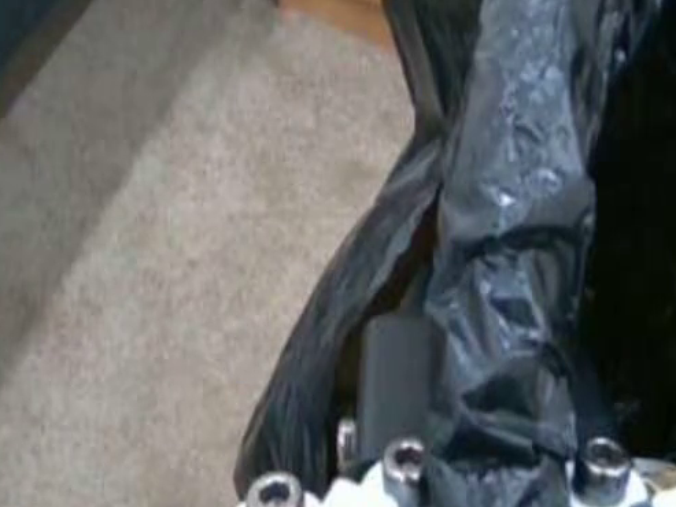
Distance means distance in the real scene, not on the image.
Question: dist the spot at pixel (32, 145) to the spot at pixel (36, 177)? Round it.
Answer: 4 cm

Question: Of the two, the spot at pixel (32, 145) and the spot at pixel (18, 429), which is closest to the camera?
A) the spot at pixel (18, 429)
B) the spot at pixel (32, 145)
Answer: A) the spot at pixel (18, 429)

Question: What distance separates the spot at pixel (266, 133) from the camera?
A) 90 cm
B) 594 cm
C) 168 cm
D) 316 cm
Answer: A) 90 cm

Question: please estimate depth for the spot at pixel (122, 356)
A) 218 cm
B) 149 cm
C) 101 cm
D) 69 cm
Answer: D) 69 cm

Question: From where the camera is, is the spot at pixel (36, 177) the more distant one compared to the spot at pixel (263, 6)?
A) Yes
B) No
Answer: B) No

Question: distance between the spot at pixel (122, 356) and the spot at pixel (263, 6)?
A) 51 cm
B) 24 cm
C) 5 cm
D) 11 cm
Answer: A) 51 cm

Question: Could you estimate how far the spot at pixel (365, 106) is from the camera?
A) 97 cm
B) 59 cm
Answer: A) 97 cm

